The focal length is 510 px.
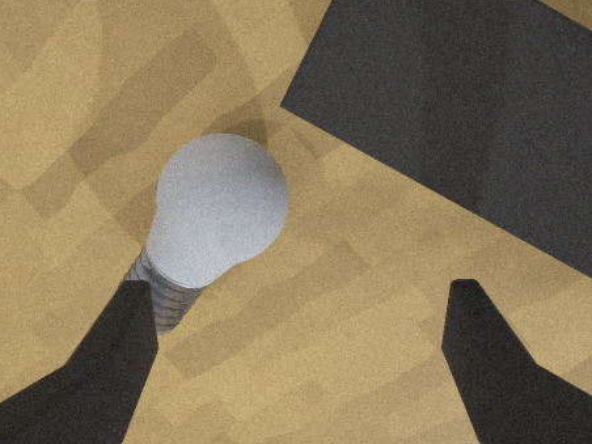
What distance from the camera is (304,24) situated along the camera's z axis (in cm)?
16.1

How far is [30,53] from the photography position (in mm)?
178

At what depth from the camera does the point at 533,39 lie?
0.290 ft

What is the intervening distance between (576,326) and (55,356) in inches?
8.38

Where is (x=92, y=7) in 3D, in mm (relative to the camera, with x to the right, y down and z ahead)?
(-68, -72, 170)

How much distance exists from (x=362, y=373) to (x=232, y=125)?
0.360 feet

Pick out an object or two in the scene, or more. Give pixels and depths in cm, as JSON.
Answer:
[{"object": "box", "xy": [524, 127], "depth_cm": 9.4}, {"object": "bulb", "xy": [208, 220], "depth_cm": 14.4}]

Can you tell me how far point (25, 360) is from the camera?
0.229m

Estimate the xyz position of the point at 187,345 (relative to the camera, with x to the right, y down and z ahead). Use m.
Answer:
(-0.045, 0.051, 0.212)

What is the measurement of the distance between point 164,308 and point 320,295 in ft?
0.193

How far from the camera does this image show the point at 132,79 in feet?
0.578

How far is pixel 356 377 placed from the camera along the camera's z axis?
20.5cm

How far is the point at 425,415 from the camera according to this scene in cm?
20.7

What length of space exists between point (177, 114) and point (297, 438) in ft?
0.473

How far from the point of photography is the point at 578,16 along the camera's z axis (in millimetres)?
149
